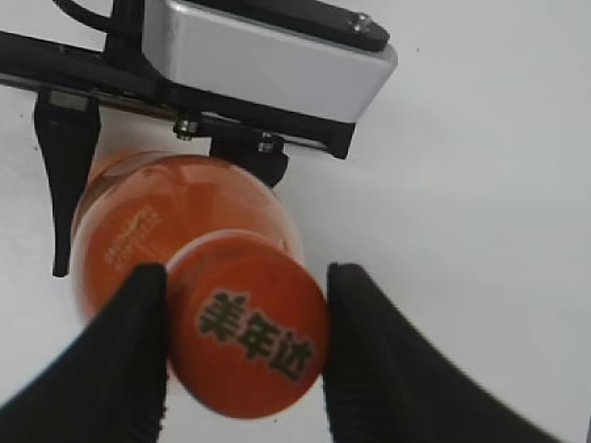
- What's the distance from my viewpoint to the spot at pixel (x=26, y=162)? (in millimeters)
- 353 millimeters.
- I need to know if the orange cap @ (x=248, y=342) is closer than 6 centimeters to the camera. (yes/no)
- No.
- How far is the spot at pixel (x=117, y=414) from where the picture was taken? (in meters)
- 0.079 meters.
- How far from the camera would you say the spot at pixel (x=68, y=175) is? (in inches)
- 10.9 inches.
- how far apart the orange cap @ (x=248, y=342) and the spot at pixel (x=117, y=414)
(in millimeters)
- 33 millimeters.
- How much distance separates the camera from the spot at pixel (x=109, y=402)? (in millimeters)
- 77 millimeters.
